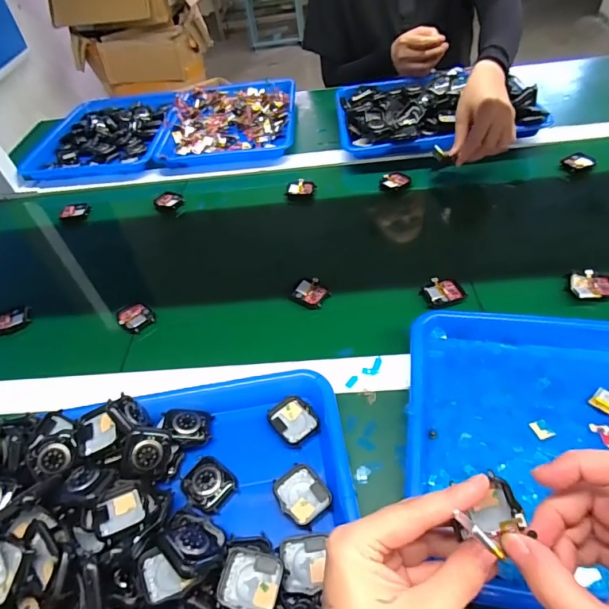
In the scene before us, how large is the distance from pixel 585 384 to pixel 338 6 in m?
0.863

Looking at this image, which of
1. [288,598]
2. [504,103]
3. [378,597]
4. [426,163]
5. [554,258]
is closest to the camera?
[378,597]

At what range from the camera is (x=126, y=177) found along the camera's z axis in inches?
28.95

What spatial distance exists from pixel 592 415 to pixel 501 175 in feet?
1.442

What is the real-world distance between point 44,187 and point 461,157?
702 mm

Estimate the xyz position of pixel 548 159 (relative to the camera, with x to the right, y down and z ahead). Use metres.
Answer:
(0.395, -0.235, 0.682)

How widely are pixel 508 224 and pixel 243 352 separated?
1.046m

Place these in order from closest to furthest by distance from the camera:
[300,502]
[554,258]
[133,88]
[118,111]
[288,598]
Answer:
[288,598], [300,502], [118,111], [554,258], [133,88]

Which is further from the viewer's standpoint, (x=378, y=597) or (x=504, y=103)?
(x=504, y=103)

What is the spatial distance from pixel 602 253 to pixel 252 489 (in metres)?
1.371

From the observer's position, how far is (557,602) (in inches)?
7.88

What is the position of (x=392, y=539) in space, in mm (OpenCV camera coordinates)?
(46, 123, 220)

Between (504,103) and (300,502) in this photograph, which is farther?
(504,103)

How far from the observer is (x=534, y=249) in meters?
1.456

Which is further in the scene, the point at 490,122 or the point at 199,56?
the point at 199,56

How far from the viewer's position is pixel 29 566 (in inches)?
11.79

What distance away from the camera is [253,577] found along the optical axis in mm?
306

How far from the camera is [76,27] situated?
1626 mm

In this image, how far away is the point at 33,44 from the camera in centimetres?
165.1

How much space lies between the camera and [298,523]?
33.6cm

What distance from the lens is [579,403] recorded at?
15.00 inches

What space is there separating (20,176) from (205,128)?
0.336 m

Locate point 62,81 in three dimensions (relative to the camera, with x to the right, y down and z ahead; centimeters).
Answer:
(-109.7, -101.1, 190.9)
